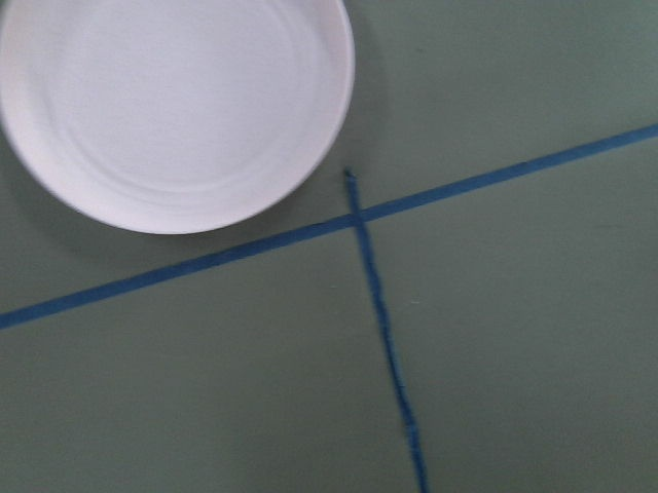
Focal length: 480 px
The spot at <542, 122> is how far from the camera, in inches? Reply in plain English. Answer: The depth is 15.5 inches.
What distance separates the spot at <242, 20> from the camera, in inches? Reply in plain English. Answer: 13.8 inches or so.
Estimate, in the real 3D scene, the distance from the spot at <320, 323> to the spot at <242, 20>. I need it in inches. Reply in plain English. Answer: It comes to 9.2 inches.
How far off is the spot at <589, 312> from whoever took this picture, in inches? Reply in plain English. Answer: 15.4 inches.
How far is the spot at <87, 341> to the spot at <64, 247>, in inches? Reply in plain English. Answer: Approximately 2.8 inches.
Estimate the camera's range to the spot at <87, 341>. I need it in inches. Reply in plain English. Answer: 13.9 inches from the camera.
At what distance from the camera does the spot at <64, 247> appear, in inches? Reply in plain English. Answer: About 13.9 inches.
